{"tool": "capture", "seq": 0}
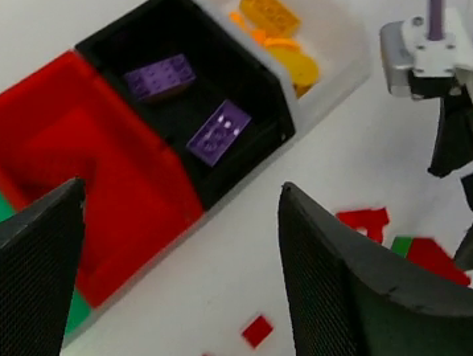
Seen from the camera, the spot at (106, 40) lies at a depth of 45.0cm.
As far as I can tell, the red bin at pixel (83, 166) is 46.5cm from the camera.
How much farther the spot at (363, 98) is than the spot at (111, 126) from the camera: 9.8cm.
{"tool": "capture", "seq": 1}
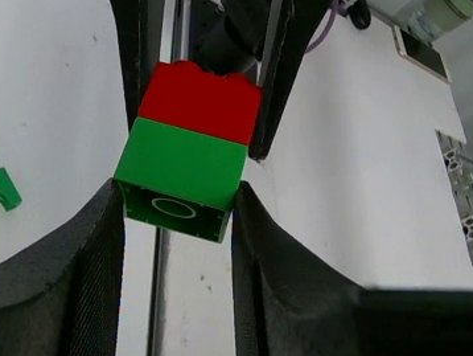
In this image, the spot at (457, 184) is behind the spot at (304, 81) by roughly 13.1cm.
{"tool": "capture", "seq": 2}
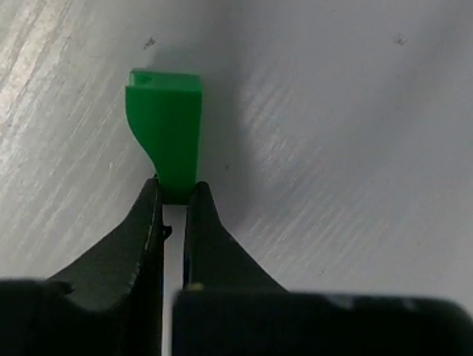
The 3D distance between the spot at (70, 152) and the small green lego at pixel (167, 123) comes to 3.5cm.
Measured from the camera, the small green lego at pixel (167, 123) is 12.6cm away.
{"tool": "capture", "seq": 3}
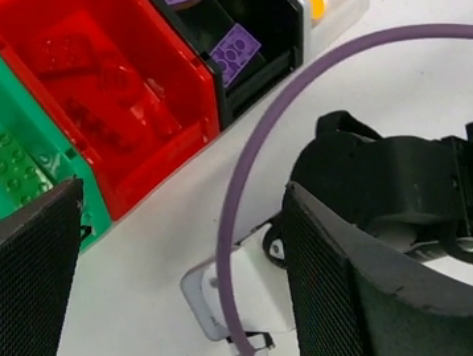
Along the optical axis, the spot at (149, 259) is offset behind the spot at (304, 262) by 31.0cm.
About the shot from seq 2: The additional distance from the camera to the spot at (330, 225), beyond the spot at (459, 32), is 2.1cm.
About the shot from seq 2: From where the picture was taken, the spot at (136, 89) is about 12.1cm away.
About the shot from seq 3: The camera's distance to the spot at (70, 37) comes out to 42.1cm.
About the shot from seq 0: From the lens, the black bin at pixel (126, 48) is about 48.3cm away.
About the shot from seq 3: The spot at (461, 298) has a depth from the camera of 7.2cm.
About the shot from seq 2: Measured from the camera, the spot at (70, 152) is 14.3cm away.
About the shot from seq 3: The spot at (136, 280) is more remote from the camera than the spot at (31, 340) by 31.2cm.
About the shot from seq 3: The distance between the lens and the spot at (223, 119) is 43.7cm.
